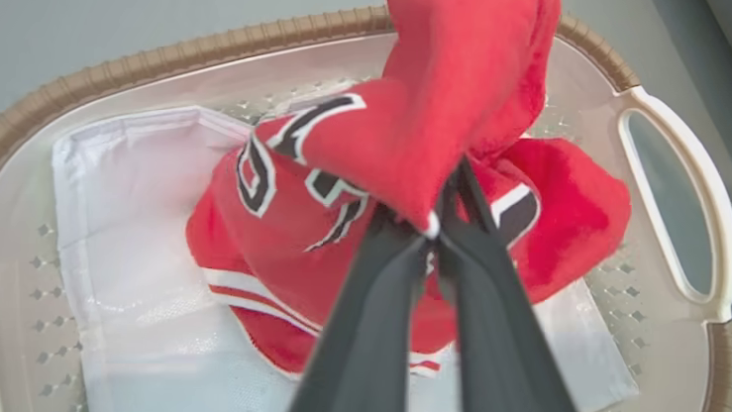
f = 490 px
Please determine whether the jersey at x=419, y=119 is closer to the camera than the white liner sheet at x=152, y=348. Yes
